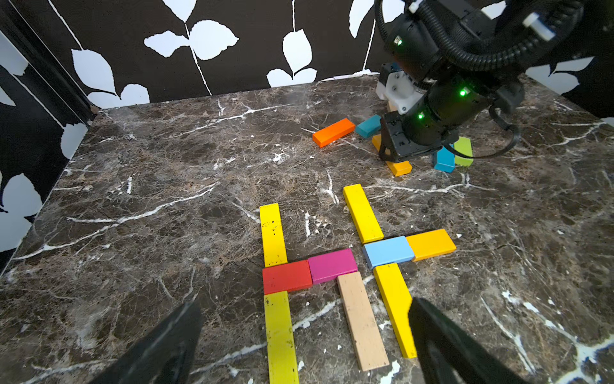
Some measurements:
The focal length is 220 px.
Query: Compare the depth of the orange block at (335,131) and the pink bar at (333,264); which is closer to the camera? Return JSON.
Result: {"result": "pink bar"}
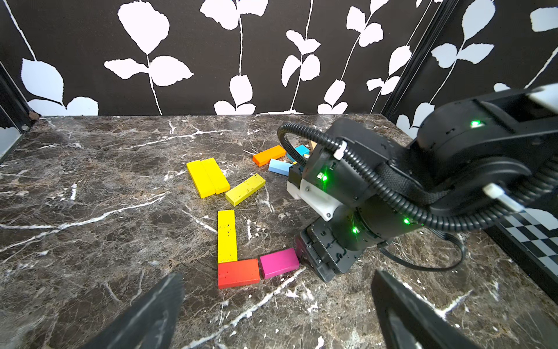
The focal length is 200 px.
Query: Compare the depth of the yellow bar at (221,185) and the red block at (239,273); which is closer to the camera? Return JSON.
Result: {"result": "red block"}
